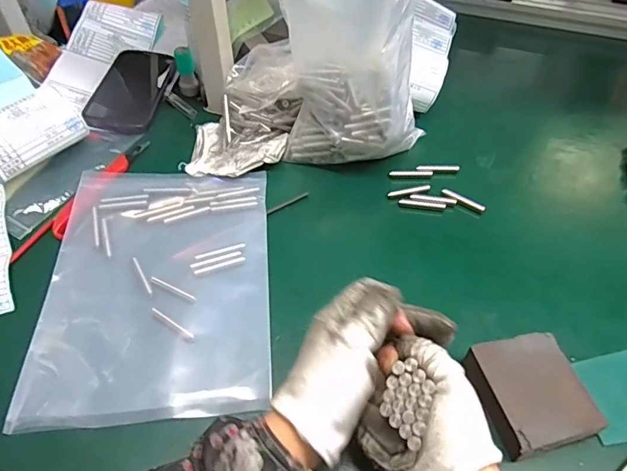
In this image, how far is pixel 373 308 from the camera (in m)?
0.295

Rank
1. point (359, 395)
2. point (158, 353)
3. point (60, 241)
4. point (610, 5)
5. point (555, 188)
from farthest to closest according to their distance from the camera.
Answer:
1. point (610, 5)
2. point (555, 188)
3. point (60, 241)
4. point (158, 353)
5. point (359, 395)

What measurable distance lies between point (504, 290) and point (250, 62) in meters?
0.387

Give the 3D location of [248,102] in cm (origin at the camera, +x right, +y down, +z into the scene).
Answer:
(-7.9, -16.1, 56.6)

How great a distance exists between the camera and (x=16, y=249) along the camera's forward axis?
0.456m

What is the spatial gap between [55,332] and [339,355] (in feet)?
0.840

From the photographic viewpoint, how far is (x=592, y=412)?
1.084ft

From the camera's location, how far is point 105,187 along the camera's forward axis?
501 mm

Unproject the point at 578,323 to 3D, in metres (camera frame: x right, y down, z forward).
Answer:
(0.234, 0.078, 0.406)

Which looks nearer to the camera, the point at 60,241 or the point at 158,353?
the point at 158,353

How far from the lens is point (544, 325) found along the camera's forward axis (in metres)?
0.405

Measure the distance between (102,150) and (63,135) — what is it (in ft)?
0.156

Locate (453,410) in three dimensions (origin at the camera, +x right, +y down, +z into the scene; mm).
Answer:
(85, 106, 282)

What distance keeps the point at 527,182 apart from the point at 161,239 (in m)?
0.407

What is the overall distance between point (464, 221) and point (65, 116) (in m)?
0.447

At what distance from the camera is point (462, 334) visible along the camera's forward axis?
393 mm

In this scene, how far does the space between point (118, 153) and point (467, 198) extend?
403 millimetres

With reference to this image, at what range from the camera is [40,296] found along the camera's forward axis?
16.40 inches

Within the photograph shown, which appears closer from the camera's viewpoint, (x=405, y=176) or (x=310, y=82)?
(x=310, y=82)

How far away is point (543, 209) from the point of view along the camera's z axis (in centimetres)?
49.7

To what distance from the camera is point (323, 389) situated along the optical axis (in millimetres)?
276

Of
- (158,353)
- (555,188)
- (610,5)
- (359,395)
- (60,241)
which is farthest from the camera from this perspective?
(610,5)

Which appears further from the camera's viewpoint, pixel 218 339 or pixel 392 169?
pixel 392 169
